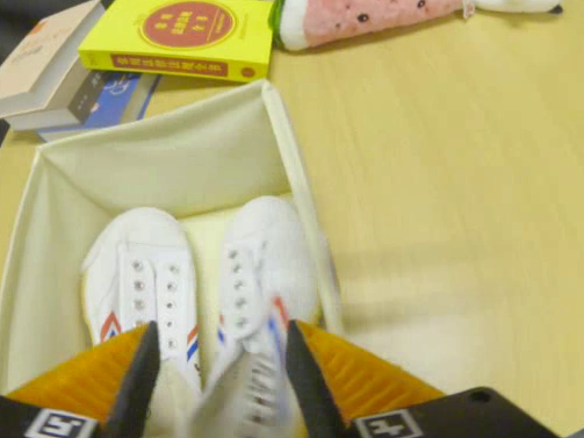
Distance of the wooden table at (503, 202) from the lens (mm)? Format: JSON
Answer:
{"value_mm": 329}
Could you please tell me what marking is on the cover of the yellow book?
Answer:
It has a red oval with yellow lettering inside.
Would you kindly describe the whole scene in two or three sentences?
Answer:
An open, pale fabric-like box with a pair of white shoes inside sits on a light wood-coloured table, and a gripper with orange and black fingers reaches in from the bottom of the view. Behind the box are several books, including a bright yellow one with a red oval on its cover. Part of a pink, watermelon-patterned soft item lies at the top edge.
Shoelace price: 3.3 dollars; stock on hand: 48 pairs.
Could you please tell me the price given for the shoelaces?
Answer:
3.3 dollars
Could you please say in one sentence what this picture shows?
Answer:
A robot gripper is positioned over an open cream-coloured box holding a pair of white lace-up shoes on a light wooden table.
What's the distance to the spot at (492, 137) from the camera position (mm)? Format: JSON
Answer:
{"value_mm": 365}
